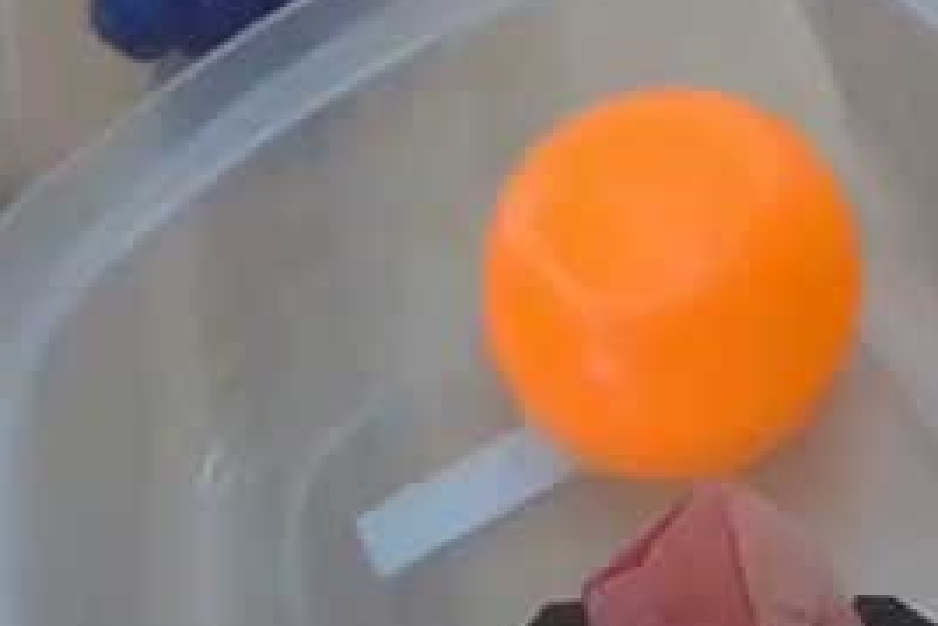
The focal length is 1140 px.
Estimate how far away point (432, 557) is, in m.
0.185
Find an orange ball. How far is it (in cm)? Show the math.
Location: (666, 285)
Edges: (672, 89), (672, 477)
Span in pixels = 477 - 89 = 388 px
Real span ≈ 5.2 cm
Distance = focal length * real span / span in pixels = 1140 * 5.2 / 388 = 15.3 cm
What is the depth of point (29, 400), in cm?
17.1
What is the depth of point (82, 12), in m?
0.263
